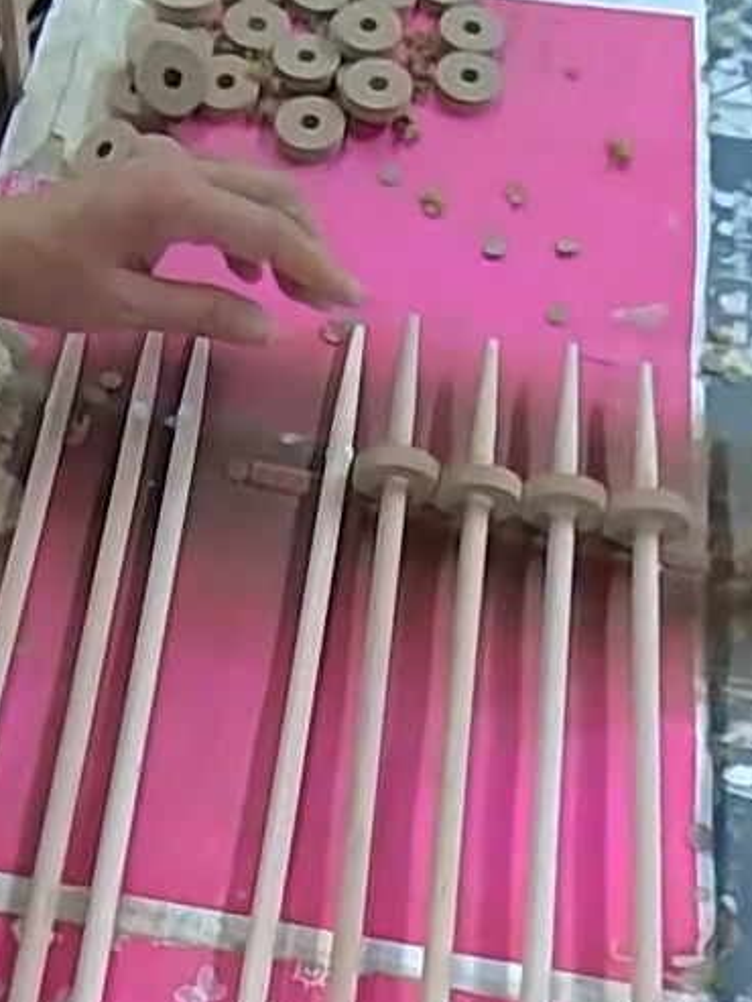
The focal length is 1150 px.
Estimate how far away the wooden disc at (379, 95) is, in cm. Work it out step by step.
Opposite edges: (336, 91), (412, 91)
Real size: about 4.0 cm
Size in the image = 412 - 336 = 76 px
Distance = focal length * real size / size in the image = 1150 * 4.0 / 76 = 60.5 cm
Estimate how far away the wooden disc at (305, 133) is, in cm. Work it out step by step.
Opposite edges: (272, 128), (346, 128)
Real size: about 3.8 cm
Size in the image = 346 - 272 = 74 px
Distance = focal length * real size / size in the image = 1150 * 3.8 / 74 = 59.1 cm
